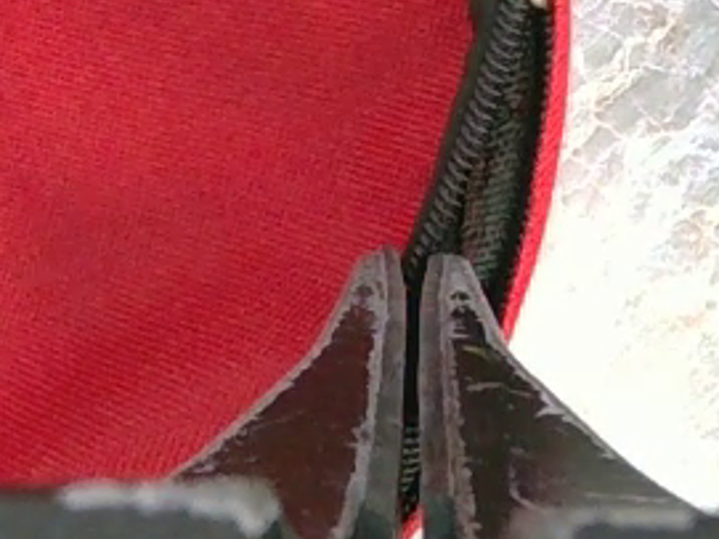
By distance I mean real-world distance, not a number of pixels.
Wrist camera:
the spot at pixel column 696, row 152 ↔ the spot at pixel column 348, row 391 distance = 22.0 centimetres.
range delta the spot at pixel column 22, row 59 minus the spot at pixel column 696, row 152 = -9.4 centimetres.
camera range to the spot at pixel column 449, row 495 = 7.9 centimetres.
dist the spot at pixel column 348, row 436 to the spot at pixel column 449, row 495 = 1.3 centimetres.
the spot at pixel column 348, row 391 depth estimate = 9.9 centimetres.
